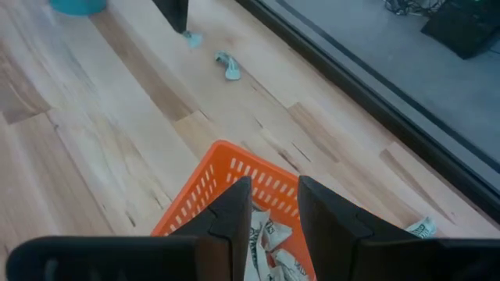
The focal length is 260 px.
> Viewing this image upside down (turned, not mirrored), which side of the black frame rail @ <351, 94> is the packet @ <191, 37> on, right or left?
right
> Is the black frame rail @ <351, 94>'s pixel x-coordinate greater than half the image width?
yes
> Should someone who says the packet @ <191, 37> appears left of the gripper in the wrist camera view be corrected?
no
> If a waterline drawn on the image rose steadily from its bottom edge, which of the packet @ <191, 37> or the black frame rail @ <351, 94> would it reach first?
the black frame rail
